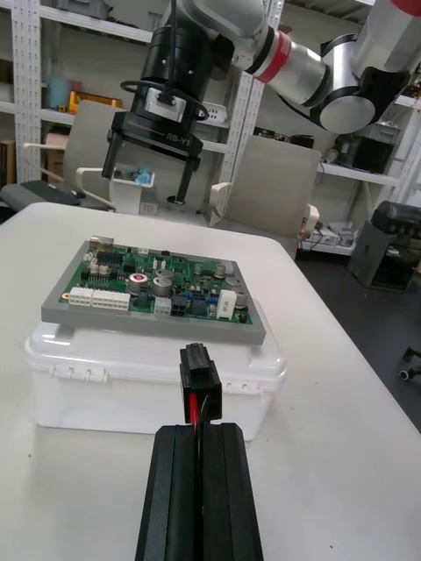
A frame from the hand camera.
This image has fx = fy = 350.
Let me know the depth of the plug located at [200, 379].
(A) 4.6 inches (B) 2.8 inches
A
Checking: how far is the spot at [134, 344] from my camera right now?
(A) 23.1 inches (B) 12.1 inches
B
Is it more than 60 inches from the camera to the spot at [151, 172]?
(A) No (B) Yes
B
